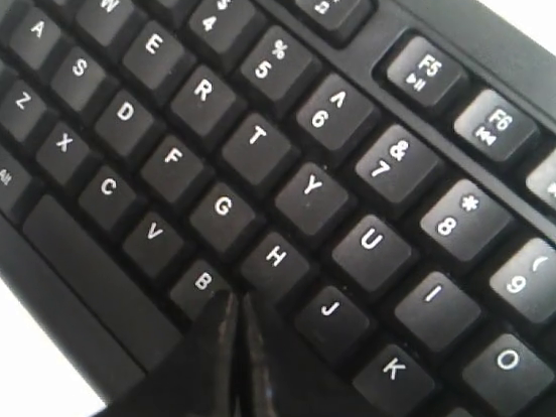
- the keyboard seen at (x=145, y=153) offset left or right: left: 1.0 in
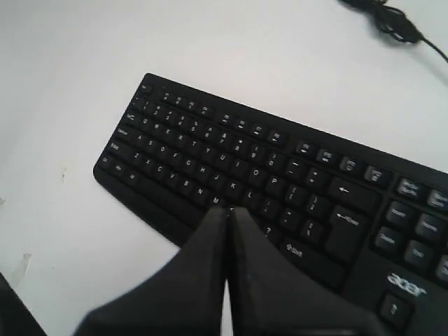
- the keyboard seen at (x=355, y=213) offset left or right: right: 3.8 in
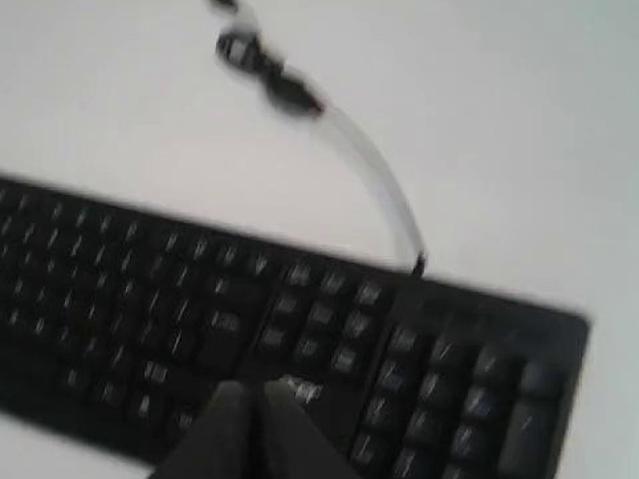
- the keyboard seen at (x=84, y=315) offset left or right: left: 3.5 in
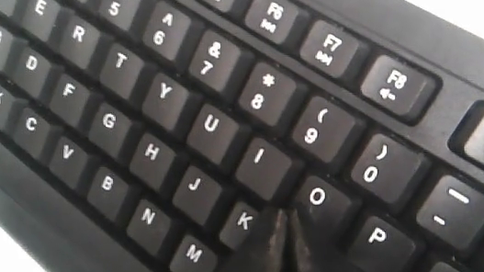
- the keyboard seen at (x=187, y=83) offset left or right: left: 1.2 in
